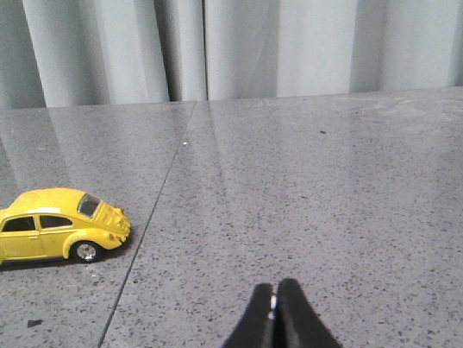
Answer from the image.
Q: How much distance separates the camera from the beetle at column 59, row 226?
A: 27.0 cm, roughly.
Q: Give the lateral move that would center the gripper on the beetle at column 59, row 226.
A: 14.0 cm left, roughly.
